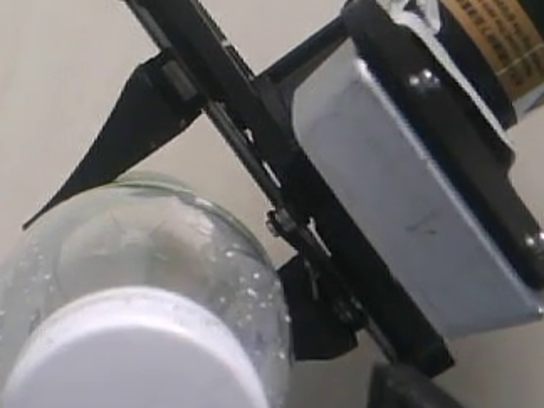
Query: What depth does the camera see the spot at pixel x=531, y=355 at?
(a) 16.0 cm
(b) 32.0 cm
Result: b
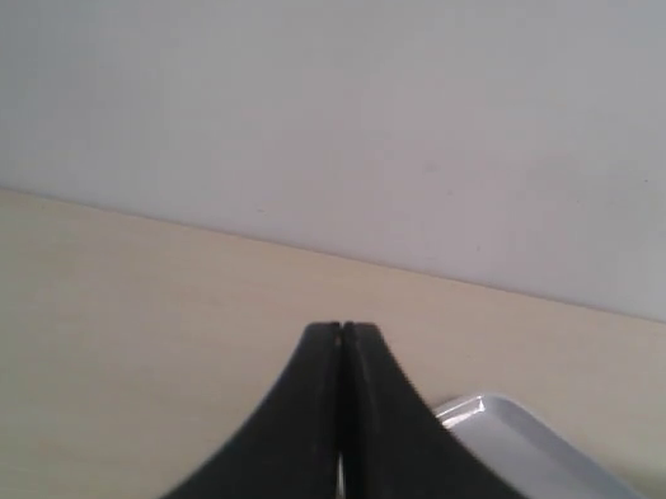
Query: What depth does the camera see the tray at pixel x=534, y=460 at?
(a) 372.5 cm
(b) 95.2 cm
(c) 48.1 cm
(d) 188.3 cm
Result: c
